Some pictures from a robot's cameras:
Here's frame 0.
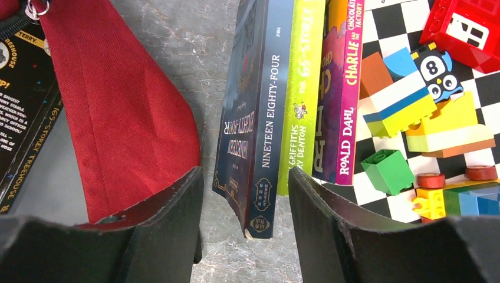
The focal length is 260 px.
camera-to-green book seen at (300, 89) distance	162 millimetres
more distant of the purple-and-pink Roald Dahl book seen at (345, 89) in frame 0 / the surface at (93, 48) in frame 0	the surface at (93, 48) in frame 0
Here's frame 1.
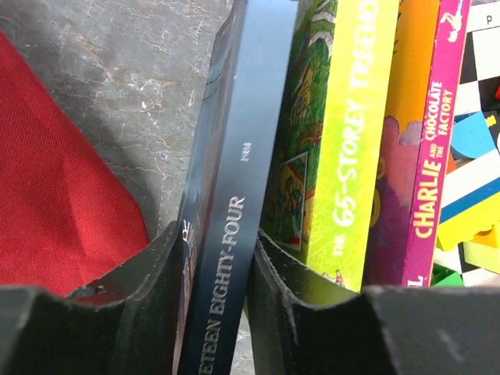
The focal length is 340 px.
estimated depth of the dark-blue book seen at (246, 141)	104 millimetres
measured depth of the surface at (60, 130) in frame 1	172 millimetres
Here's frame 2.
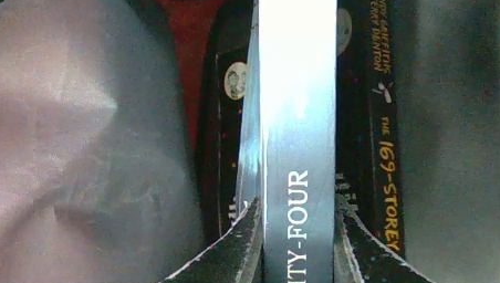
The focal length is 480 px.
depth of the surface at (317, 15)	97 millimetres
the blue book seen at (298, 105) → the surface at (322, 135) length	8 millimetres
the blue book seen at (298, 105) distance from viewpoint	100 millimetres
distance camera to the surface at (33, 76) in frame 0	239 millimetres
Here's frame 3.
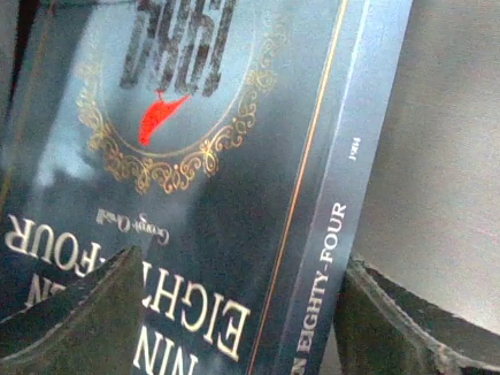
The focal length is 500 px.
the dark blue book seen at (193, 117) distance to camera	153 millimetres
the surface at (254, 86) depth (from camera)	140 millimetres
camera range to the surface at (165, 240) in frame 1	113 millimetres
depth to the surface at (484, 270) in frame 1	292 millimetres
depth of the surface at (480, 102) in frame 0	314 millimetres
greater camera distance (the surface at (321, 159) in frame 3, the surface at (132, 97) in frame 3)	the surface at (132, 97) in frame 3
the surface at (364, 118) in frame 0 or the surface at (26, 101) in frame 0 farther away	the surface at (364, 118) in frame 0
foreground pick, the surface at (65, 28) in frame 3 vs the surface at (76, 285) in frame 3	the surface at (76, 285) in frame 3
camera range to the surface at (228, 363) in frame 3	131 millimetres
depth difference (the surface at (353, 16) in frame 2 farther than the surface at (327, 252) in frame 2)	129 millimetres
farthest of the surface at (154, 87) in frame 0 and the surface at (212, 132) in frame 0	the surface at (212, 132) in frame 0
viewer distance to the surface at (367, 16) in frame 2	228 millimetres
